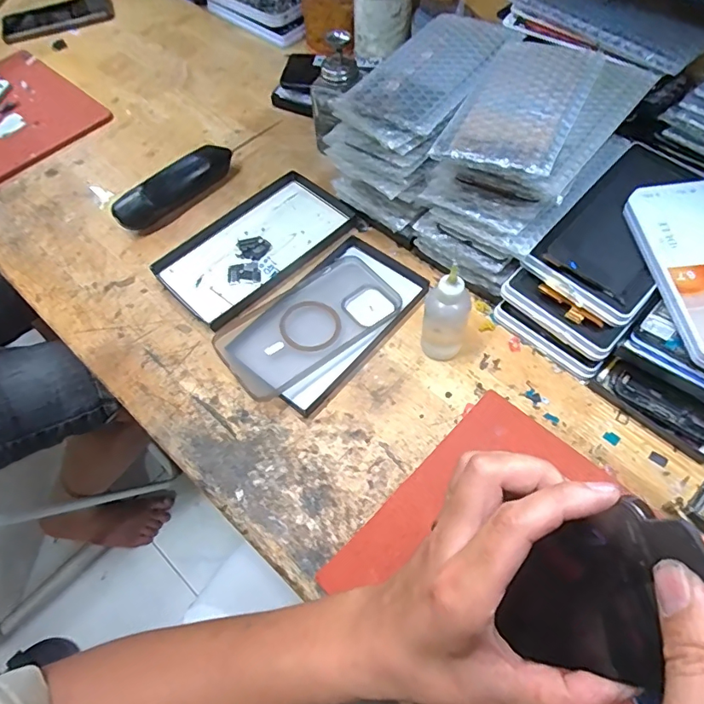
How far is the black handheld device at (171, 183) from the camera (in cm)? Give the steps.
Opposite edges: (119, 224), (230, 149)
Physical size ≈ 14.6 cm
Size in the image = √((230 - 119)² + (224 - 149)²) = 134 px
Focal length ≈ 480 px
Distance from the camera = focal length · physical size / size in the image = 480 · 14.6 / 134 = 52.3 cm
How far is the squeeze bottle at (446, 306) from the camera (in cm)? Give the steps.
Opposite edges: (455, 264), (433, 359)
Physical size ≈ 7.9 cm
Size in the image = √((455 - 433)² + (359 - 264)²) = 98 px
Distance from the camera = focal length · physical size / size in the image = 480 · 7.9 / 98 = 38.7 cm
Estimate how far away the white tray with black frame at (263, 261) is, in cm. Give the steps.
Opposite edges: (178, 301), (324, 190)
Physical size ≈ 19.1 cm
Size in the image = √((324 - 178)² + (301 - 190)²) = 183 px
Distance from the camera = focal length · physical size / size in the image = 480 · 19.1 / 183 = 50.1 cm
